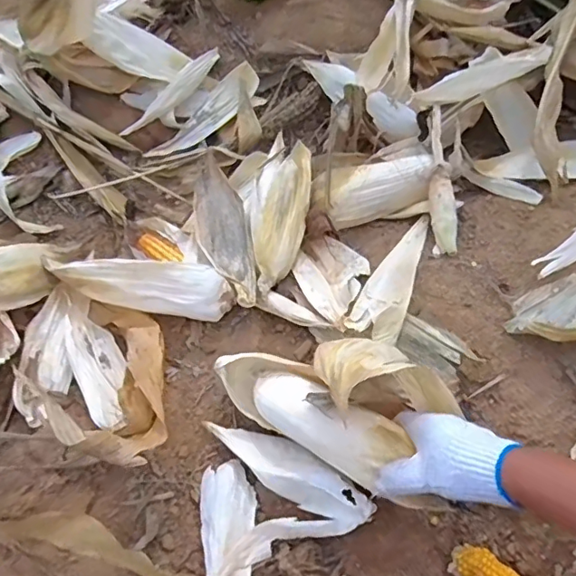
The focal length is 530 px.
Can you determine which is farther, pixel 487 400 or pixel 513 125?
pixel 513 125

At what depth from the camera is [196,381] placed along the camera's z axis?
644 mm

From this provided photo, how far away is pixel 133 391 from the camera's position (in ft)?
1.781

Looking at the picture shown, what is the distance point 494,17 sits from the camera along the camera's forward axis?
32.73 inches

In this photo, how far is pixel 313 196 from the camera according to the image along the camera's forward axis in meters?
0.727

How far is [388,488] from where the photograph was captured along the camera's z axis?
47.2 centimetres

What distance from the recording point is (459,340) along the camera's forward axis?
2.027ft

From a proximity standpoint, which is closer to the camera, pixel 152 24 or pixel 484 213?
pixel 484 213

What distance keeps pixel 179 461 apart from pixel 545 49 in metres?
0.772

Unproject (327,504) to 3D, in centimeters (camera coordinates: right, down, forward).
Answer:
(4.0, 22.3, 54.1)

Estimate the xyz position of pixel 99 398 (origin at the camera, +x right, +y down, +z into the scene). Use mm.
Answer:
(-206, 120, 574)

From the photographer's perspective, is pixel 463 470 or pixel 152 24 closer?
pixel 463 470

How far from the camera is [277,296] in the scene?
68.4cm

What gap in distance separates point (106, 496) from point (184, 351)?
0.188 meters

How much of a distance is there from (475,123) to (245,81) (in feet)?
1.275

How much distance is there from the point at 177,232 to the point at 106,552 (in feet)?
1.340

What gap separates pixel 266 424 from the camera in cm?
58.4

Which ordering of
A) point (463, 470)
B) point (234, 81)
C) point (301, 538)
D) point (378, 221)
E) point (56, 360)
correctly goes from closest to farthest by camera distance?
point (463, 470) < point (301, 538) < point (56, 360) < point (378, 221) < point (234, 81)

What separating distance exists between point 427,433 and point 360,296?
0.760 ft

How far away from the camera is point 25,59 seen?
33.55 inches

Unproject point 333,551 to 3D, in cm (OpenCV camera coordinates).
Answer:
(4.8, 27.9, 55.9)

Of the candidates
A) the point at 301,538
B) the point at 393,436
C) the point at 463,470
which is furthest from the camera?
the point at 301,538

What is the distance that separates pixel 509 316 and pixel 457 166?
268mm
